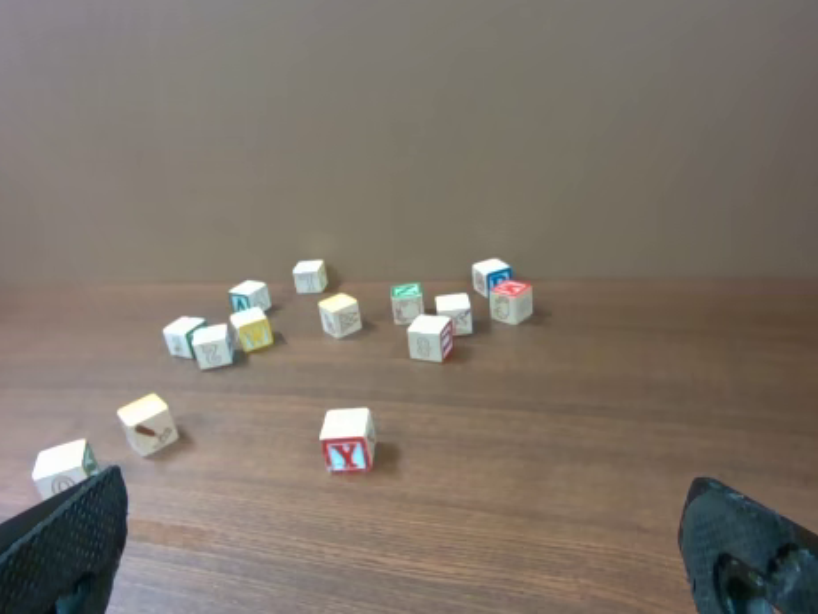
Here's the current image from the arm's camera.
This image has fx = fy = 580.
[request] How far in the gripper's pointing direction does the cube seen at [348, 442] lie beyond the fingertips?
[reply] 22.9 centimeters
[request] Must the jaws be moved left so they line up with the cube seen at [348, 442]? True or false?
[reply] true
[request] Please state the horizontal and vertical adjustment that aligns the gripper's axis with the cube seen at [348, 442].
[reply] left 3.8 centimeters; down 17.4 centimeters
